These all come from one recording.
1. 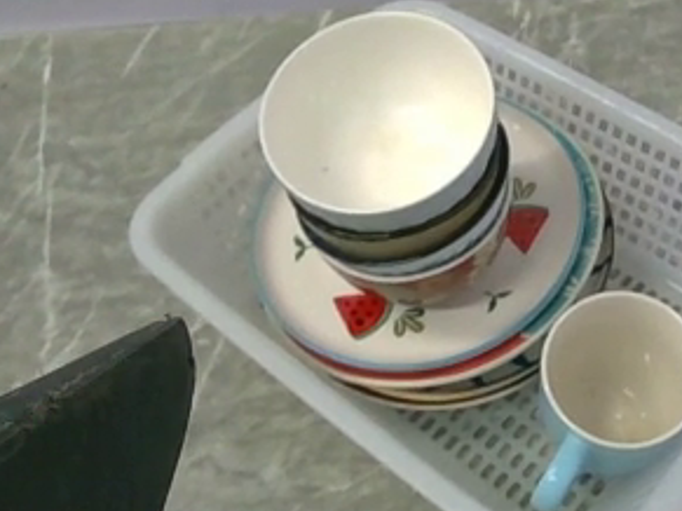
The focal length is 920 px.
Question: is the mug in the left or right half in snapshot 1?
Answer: right

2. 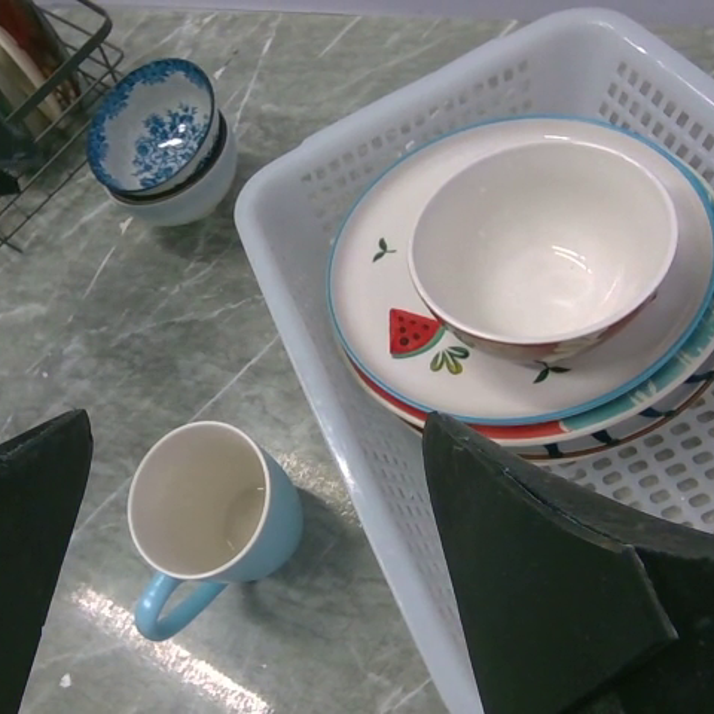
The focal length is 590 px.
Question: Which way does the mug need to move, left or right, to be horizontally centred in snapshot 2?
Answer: right

